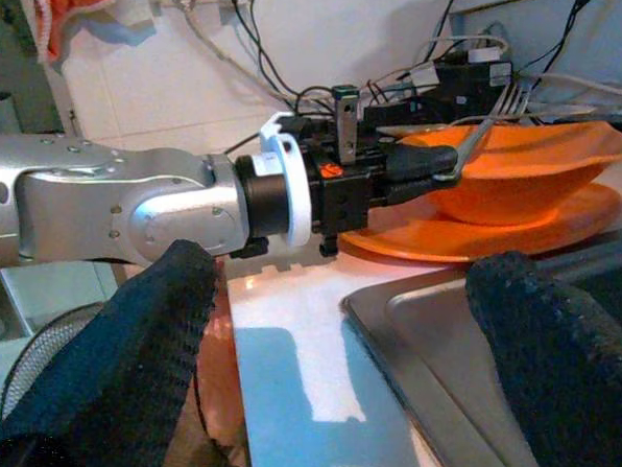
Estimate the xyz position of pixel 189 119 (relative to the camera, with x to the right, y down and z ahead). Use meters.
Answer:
(-0.233, -0.218, 0.803)

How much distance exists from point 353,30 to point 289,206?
2.282 ft

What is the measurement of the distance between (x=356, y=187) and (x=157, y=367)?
7.21 inches

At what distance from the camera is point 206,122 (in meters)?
0.811

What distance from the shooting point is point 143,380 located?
0.066m

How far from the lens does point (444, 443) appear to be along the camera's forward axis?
0.540 feet

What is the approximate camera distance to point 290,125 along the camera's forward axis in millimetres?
270

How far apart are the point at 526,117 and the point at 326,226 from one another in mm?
556

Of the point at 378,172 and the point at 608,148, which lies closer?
the point at 378,172

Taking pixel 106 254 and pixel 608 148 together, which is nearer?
pixel 106 254

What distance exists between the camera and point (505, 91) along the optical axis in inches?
26.94

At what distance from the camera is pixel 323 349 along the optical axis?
233 millimetres

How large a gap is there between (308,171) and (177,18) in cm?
65.7

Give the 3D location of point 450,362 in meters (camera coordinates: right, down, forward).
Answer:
(0.069, 0.064, 0.206)

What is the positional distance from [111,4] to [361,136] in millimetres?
618

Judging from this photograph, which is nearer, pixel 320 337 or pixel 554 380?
pixel 554 380

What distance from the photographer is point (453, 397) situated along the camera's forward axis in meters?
0.186

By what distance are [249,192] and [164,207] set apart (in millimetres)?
44

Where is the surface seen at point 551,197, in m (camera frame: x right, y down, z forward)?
(0.169, -0.025, 0.289)

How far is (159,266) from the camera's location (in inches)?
3.43

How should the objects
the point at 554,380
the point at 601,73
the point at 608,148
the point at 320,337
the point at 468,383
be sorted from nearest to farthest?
the point at 554,380
the point at 468,383
the point at 320,337
the point at 608,148
the point at 601,73

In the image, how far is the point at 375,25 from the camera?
81.5 centimetres

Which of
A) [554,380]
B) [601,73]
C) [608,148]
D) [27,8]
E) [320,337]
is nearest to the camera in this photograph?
[554,380]
